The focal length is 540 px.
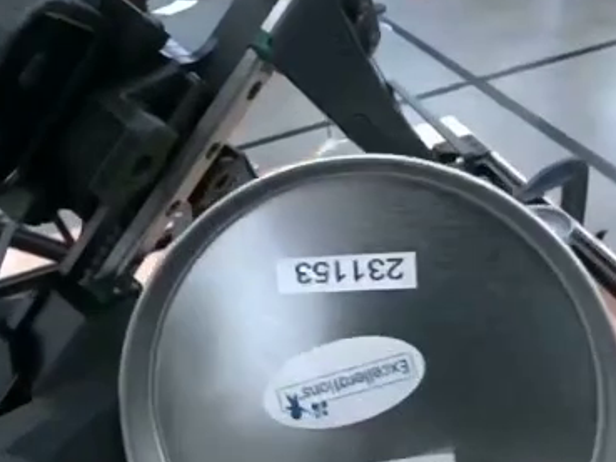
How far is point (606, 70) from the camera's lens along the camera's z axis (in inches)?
108.45

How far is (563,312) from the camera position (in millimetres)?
76

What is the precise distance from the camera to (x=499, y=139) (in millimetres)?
2429

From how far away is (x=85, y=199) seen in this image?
136mm

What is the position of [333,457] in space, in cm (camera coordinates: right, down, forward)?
(0.4, 3.4, 7.9)

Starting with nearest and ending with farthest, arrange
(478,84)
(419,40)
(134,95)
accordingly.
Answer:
(134,95)
(478,84)
(419,40)

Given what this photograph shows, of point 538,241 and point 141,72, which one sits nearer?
point 538,241

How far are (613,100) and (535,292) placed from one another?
2876 millimetres

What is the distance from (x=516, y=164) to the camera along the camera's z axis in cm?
224.6

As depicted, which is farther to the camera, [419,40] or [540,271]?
[419,40]

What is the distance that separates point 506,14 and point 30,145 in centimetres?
409.2

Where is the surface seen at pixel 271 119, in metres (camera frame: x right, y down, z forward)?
(-0.208, -0.635, 3.147)

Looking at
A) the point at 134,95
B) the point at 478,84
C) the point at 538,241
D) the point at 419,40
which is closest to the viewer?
the point at 538,241

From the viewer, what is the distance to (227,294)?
0.083 m

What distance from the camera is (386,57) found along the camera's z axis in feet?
11.424

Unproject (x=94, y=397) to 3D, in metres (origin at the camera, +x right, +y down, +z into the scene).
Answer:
(-0.030, 0.023, 0.075)

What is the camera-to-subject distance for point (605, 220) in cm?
187.0

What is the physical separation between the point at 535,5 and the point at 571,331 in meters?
4.217

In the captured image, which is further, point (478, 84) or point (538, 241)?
point (478, 84)

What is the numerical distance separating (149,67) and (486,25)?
3877mm

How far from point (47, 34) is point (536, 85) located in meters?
3.020

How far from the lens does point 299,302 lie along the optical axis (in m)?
0.082

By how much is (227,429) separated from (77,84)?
0.275 ft
